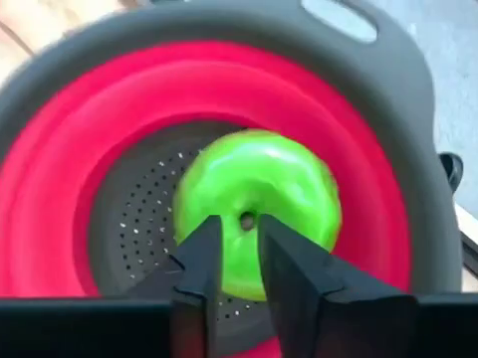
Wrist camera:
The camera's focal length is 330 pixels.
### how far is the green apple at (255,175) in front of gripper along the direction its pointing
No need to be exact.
3cm

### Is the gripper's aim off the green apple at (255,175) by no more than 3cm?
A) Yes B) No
A

